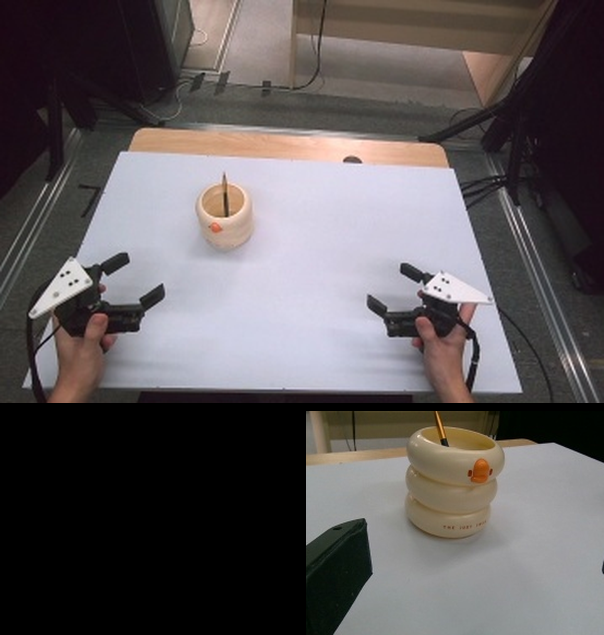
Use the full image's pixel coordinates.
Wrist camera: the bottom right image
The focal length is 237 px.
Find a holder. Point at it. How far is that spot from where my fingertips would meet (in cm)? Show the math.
Where the fingertips would meet: at (483, 535), depth: about 11.2 cm
Holder: at (453, 481), depth: about 21.9 cm
Forward = object depth - fingertip depth = 21.9 - 11.2 = 10.7 cm
Right of the fingertips: about -1.7 cm
Down from the fingertips: about -4.4 cm
Total distance = sqrt(forward^2 + right^2 + down^2) = sqrt(10.7^2 + (-1.7)^2 + (-4.4)^2) = 11.7 cm
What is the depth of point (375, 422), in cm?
150.1
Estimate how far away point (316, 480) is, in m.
0.32
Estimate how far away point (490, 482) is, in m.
0.24
